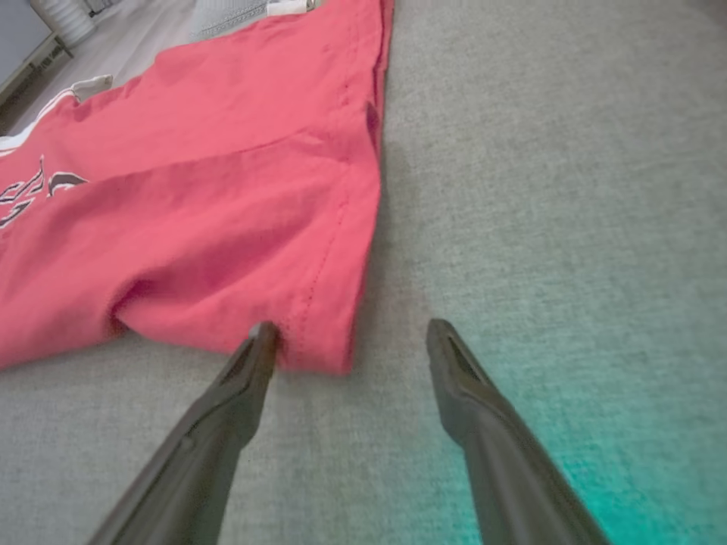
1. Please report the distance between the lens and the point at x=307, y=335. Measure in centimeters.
I'd say 10.4 centimeters.
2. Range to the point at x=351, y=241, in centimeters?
Somewhere near 11.7 centimeters.
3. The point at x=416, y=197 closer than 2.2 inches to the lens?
no
